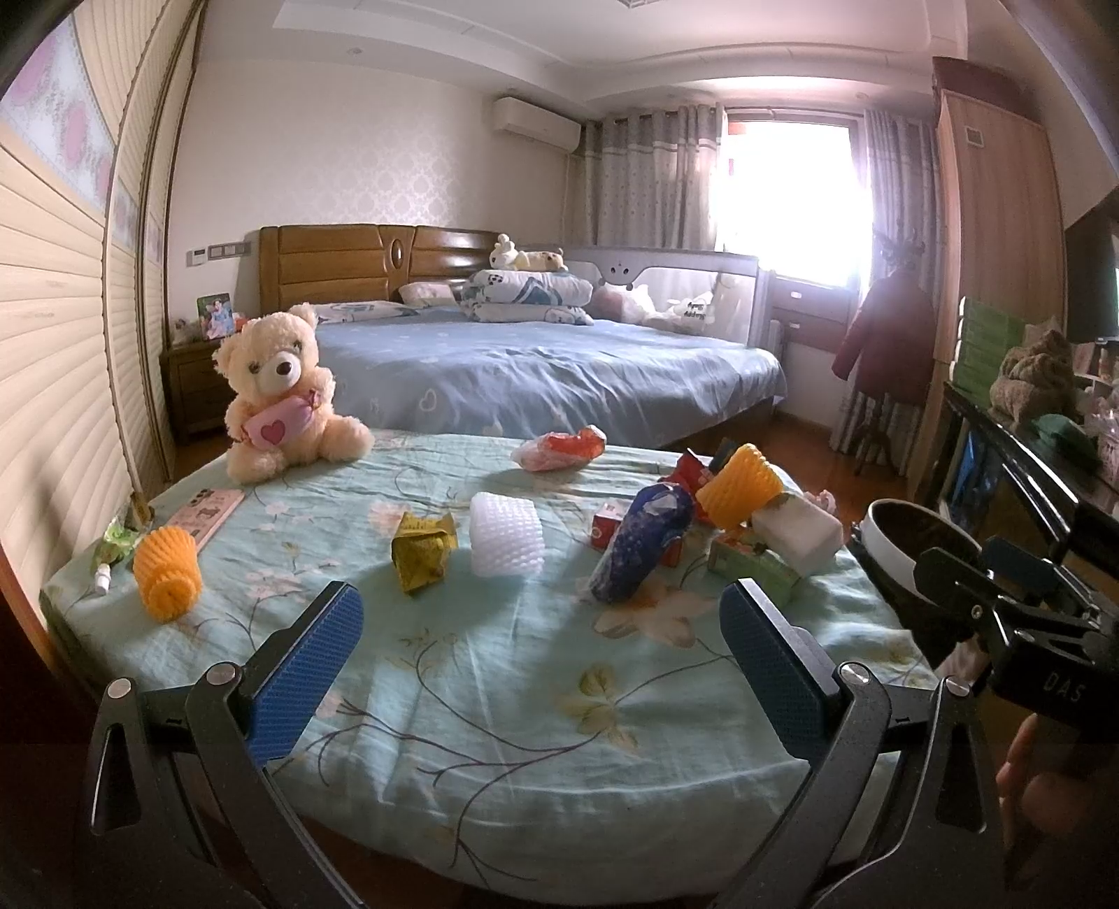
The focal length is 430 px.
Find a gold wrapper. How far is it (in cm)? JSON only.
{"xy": [422, 552], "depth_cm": 30.5}
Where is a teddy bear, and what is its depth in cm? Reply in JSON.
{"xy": [280, 394], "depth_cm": 43.5}
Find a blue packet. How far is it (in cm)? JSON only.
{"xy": [638, 542], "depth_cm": 31.1}
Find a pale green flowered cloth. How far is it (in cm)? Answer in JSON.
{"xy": [533, 706], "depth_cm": 22.4}
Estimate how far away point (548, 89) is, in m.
2.296
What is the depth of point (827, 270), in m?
2.124
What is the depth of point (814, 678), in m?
0.060
